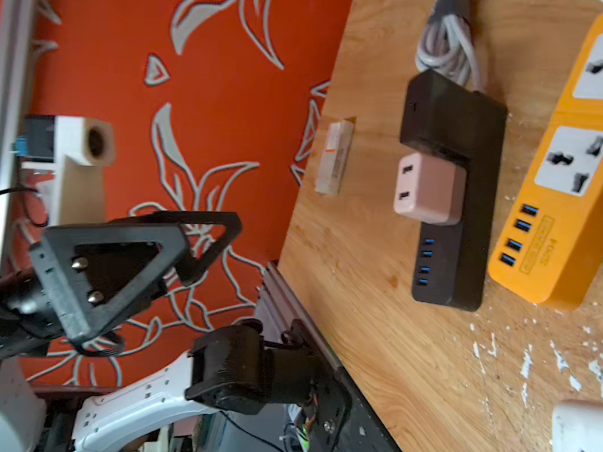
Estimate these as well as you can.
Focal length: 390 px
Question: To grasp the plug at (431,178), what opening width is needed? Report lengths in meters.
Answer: 0.050

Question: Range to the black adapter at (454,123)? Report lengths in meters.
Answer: 0.281

